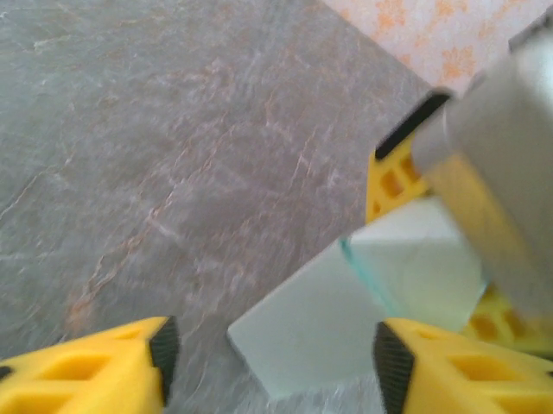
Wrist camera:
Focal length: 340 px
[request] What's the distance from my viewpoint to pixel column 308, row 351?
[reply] It's 5.3 in away.
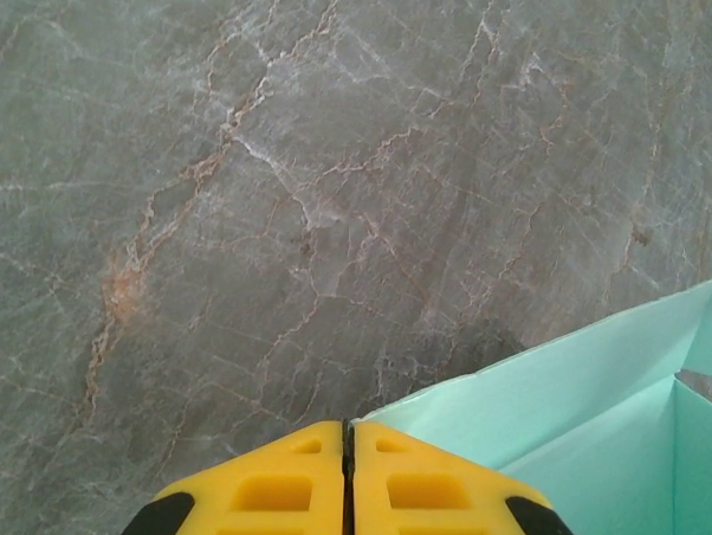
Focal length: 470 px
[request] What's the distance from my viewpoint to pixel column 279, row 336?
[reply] It's 5.8 in away.
